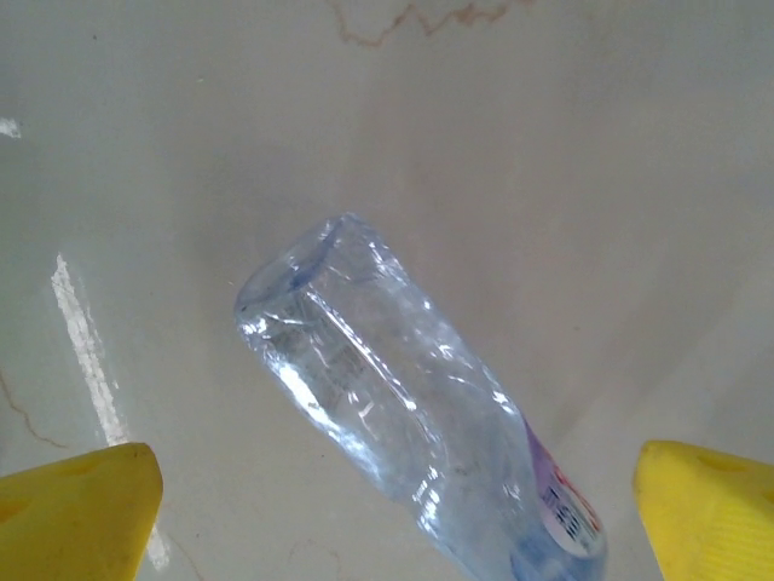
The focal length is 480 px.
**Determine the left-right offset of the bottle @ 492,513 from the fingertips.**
3.2 cm to the right.

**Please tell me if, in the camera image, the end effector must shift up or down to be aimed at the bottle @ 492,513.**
In the picture, down.

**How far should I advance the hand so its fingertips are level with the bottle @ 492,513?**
About 3.5 cm along the axis.

